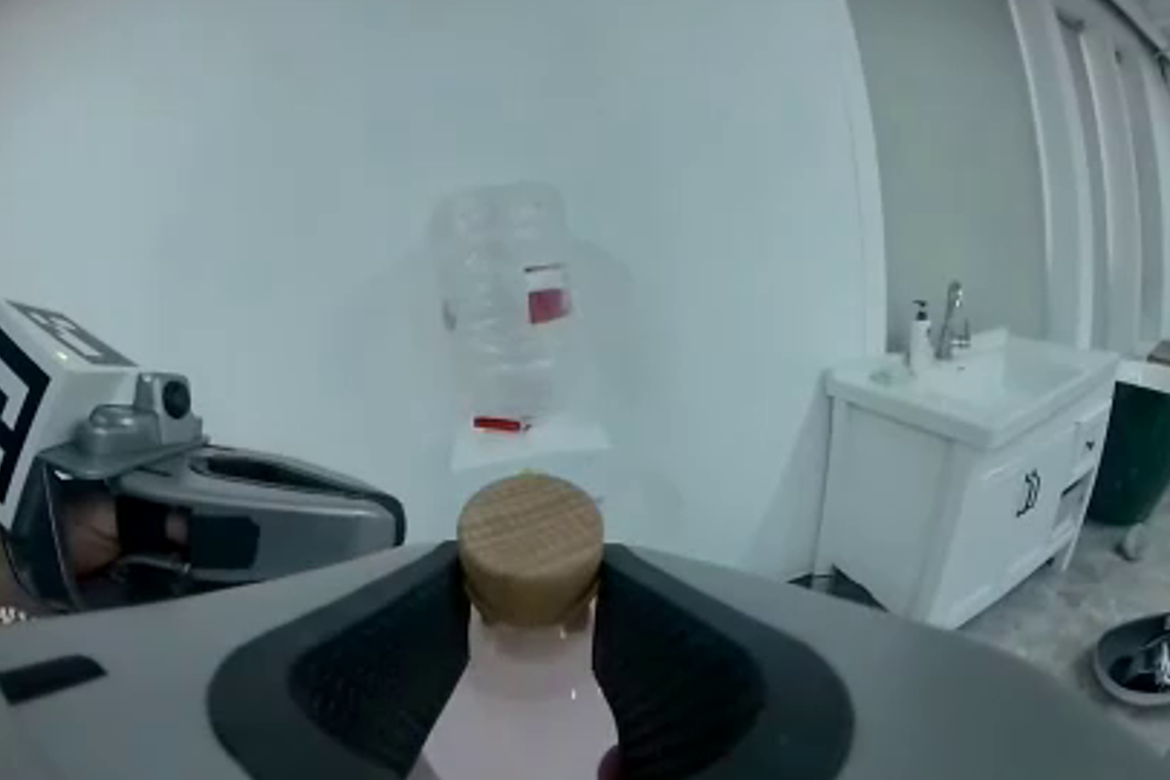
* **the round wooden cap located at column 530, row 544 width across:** 3.3 cm
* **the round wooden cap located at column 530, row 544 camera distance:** 9.4 cm
